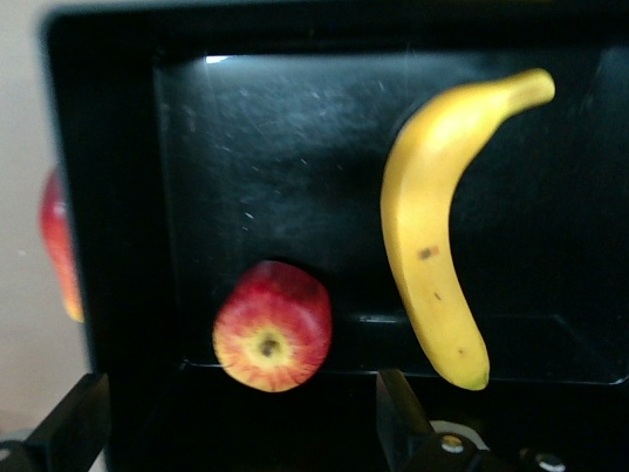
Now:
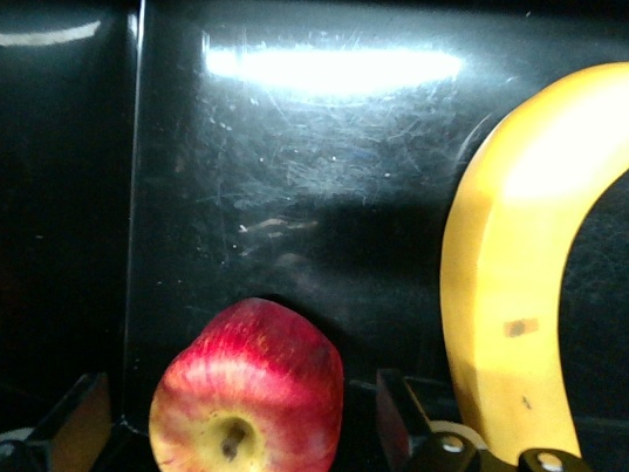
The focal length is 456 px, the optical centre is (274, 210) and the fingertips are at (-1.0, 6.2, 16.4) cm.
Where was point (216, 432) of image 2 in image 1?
[257, 343]
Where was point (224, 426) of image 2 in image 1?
[262, 339]
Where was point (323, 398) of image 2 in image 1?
[318, 312]
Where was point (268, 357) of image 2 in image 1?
[282, 294]
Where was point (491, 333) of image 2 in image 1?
[411, 258]
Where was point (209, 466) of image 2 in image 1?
[256, 363]
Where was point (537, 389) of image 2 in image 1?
[443, 288]
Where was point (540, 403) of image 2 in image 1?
[446, 296]
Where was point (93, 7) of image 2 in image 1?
[126, 81]
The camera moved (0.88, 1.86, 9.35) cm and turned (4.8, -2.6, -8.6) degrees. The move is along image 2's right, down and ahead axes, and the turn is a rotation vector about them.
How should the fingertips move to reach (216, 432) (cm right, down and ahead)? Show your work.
Match in image 1: (257, 343)
Lens distortion: small
With the camera's turn undone = (257, 343) rotated by (-4.8, 2.6, 8.6) degrees = (254, 383)
Parallax in y = 383 - 432 = -49 px
Pixels from centre = 383 - 210 = 173 px
Depth = (focal length * move down - pixels from centre * move ahead) / parallax = (456 * 1.86 - 173 * 9.35) / (-49) = (848.16 - 1617.55) / (-49) = -769.39 / (-49) = 15.7 cm
Right of the camera = (x - centre x) * depth / focal length = (216 - 274) * 15.7 / 456 = -2.0 cm
Down from the camera = (y - centre y) * depth / focal length = (432 - 210) * 15.7 / 456 = 7.6 cm
Offset = (right, down, depth) - fingertips = (-2.0, 7.6, 15.7) - (-1.0, 6.2, 16.4) = (-1.0, 1.4, -0.7) cm
Between the fingers? maybe
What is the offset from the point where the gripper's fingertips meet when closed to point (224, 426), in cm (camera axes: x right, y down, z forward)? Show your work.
Match in image 1: (262, 339)
Lens distortion: small
With the camera's turn undone = (262, 339) rotated by (-4.8, 2.6, 8.6) degrees = (260, 379)
Parallax in y = 379 - 426 = -47 px
Pixels from centre = 379 - 210 = 169 px
Depth = (focal length * move down - pixels from centre * move ahead) / parallax = (456 * 1.86 - 169 * 9.35) / (-47) = (848.16 - 1580.15) / (-47) = -731.99 / (-47) = 15.6 cm
Right of the camera = (x - centre x) * depth / focal length = (224 - 274) * 15.6 / 456 = -1.7 cm
Down from the camera = (y - centre y) * depth / focal length = (426 - 210) * 15.6 / 456 = 7.4 cm
Offset = (right, down, depth) - fingertips = (-1.7, 7.4, 15.6) - (-1.0, 6.2, 16.4) = (-0.7, 1.2, -0.8) cm
Between the fingers? maybe
